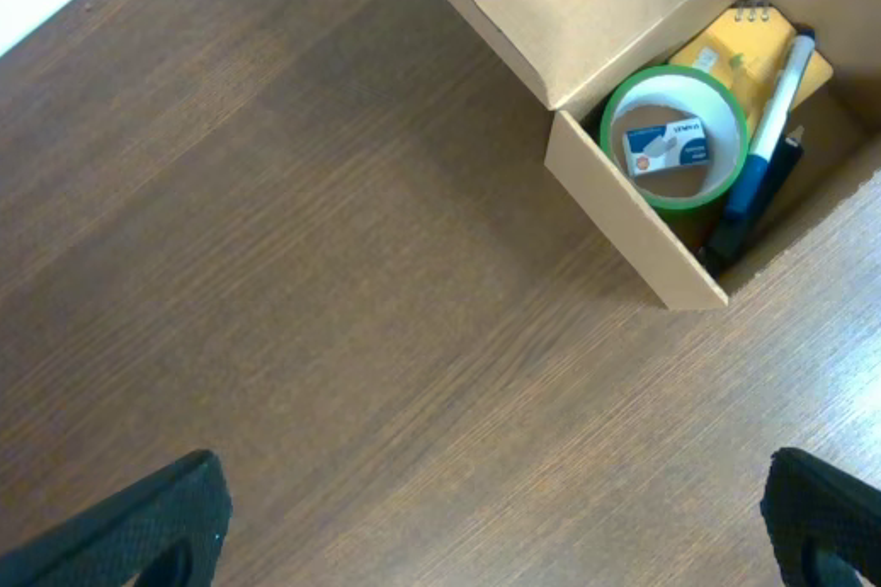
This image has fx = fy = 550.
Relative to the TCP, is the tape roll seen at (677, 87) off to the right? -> Yes.
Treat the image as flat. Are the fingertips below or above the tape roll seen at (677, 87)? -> Below.
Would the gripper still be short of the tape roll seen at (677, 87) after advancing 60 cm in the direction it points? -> No.
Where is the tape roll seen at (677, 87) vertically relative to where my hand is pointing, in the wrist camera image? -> Up by 2.9 cm.
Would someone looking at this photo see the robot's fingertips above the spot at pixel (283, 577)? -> Yes.
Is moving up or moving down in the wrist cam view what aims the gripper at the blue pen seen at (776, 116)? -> Up.
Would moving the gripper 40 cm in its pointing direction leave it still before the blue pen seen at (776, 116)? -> No.
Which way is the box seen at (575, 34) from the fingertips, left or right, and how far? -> Right by 3.8 cm.
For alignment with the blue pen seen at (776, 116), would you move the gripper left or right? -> Right.
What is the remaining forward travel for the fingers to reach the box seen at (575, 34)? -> Approximately 24.5 cm.
